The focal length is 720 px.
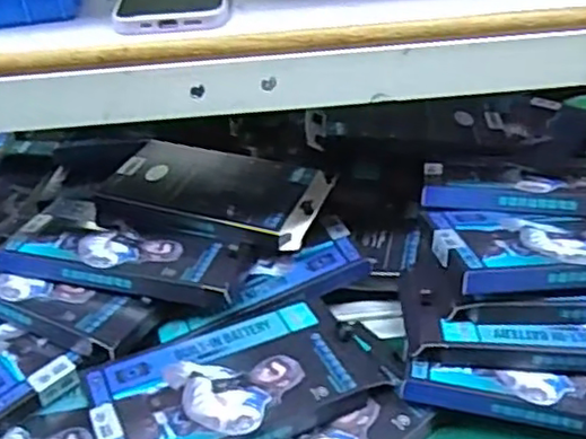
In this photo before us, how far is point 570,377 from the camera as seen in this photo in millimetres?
473

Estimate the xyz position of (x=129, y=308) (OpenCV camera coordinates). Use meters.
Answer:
(-0.118, 0.064, 0.521)

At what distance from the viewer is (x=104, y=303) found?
52.1 cm

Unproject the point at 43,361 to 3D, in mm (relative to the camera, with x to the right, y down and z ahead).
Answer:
(-173, 98, 504)

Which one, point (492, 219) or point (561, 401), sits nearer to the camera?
point (561, 401)

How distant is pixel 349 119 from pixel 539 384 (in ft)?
0.942

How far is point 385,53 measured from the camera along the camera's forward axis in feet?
1.507

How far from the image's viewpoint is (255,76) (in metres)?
0.457

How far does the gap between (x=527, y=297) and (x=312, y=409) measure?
15.8cm

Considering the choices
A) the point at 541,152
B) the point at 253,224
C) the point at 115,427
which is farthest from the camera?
the point at 541,152

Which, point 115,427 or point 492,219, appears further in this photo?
point 492,219

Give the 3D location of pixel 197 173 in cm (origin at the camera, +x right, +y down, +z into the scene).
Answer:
(-8.1, -3.9, 60.2)

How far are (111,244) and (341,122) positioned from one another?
0.230m

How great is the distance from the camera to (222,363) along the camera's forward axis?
1.605 feet

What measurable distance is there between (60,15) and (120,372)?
24.1 cm

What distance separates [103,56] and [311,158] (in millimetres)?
247

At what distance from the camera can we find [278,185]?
59.5 centimetres

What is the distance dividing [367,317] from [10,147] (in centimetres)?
42.7

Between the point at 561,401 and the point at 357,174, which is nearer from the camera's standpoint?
the point at 561,401

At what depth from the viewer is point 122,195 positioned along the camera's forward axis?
590mm

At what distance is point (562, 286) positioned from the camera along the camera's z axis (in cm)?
47.1

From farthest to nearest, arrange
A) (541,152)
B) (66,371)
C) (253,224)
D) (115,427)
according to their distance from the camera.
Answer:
1. (541,152)
2. (253,224)
3. (66,371)
4. (115,427)

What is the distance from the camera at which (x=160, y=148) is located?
2.080ft
